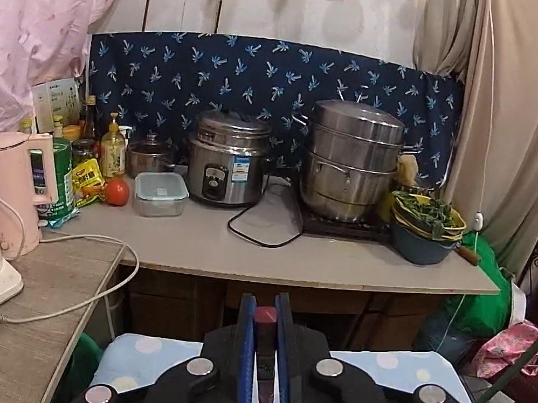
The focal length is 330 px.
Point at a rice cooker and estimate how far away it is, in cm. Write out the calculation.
Position in the image: (228, 162)
Endpoints: (189, 156), (266, 163)
Size in the image = √((266 − 189)² + (163 − 156)²) = 77 px
True size ≈ 23.0 cm
Distance = focal length × true size ÷ size in the image = 330 × 23.0 ÷ 77 = 98.6 cm
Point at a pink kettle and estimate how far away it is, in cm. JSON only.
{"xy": [15, 183], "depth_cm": 52.2}
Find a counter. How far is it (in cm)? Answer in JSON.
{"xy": [317, 254], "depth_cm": 85.7}
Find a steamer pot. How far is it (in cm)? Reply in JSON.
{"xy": [353, 160], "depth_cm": 86.0}
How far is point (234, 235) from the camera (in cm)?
87.3
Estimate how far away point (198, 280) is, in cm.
87.5
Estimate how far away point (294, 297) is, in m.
0.874
